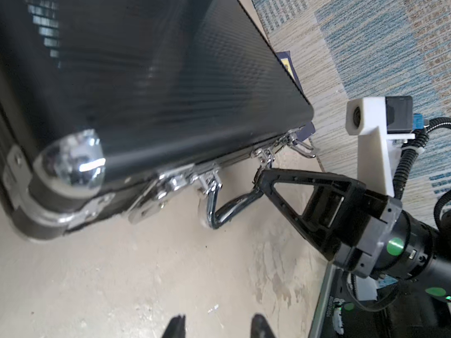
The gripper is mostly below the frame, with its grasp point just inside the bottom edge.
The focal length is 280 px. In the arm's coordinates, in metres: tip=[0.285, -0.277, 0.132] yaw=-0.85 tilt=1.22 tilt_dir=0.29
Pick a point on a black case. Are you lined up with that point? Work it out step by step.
Black case: pixel (122, 80)
Spot straight below the gripper: (69, 337)
Offset right in the picture ≈ -0.046 m (as if seen from straight overhead; perspective puts the point's pixel right of the landing spot)
Offset up in the picture ≈ 0.086 m
Picture right, in the arm's axes = (cos(yaw), sin(yaw)) = (cos(-0.85), sin(-0.85)) = (0.660, -0.751)
Picture up, in the arm's axes = (-sin(yaw), cos(yaw)) = (0.751, 0.660)
Move = offset right × picture right + offset up × picture up = -0.046 × (0.660, -0.751) + 0.086 × (0.751, 0.660) = (0.034, 0.091) m
New position = tip + move = (0.285, -0.277) + (0.034, 0.091) = (0.319, -0.186) m
Length of the move = √(0.034² + 0.091²) = 0.097 m
Lined up (within 0.02 m)? 0.097 ≥ 0.02, so no
